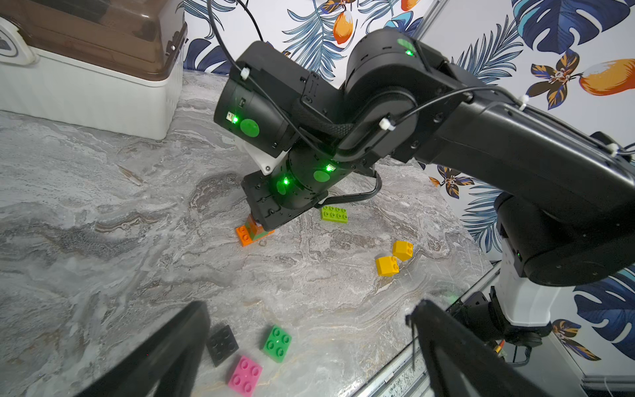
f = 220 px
With respect to the gripper, is the green square brick at x=278, y=341 located on the left or on the right?
1) left
2) right
1) left
Find the gripper-frame vertical offset from the pointing axis to the pink square brick at x=243, y=381.
1) 24.1 cm down
2) 24.1 cm up
1) 24.1 cm down
tcp to the green square brick at x=278, y=341 along the approach axis, how far
1) 7.6 cm
2) 12.7 cm
2) 12.7 cm
